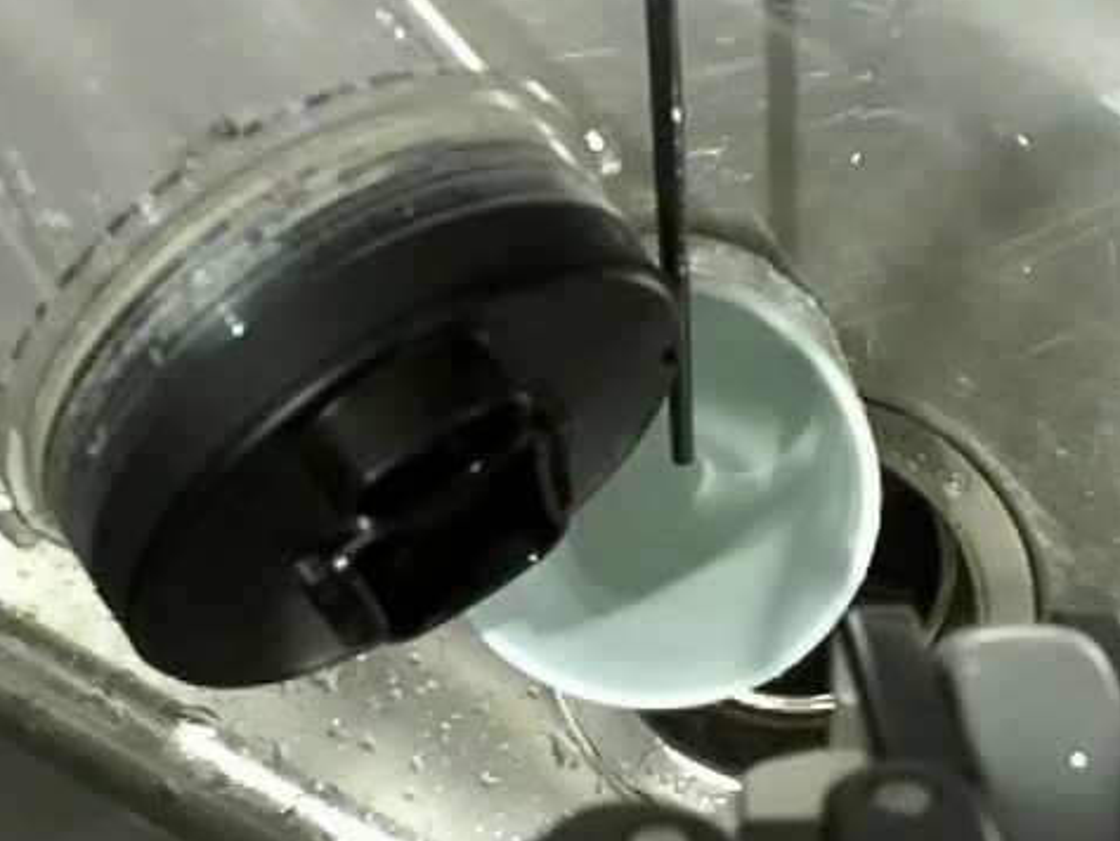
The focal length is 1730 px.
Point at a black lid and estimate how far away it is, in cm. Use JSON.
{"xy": [327, 464], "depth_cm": 22.4}
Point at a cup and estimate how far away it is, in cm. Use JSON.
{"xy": [693, 587], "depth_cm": 37.0}
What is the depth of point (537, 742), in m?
0.426
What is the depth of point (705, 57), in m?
0.364
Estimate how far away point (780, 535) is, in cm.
36.3
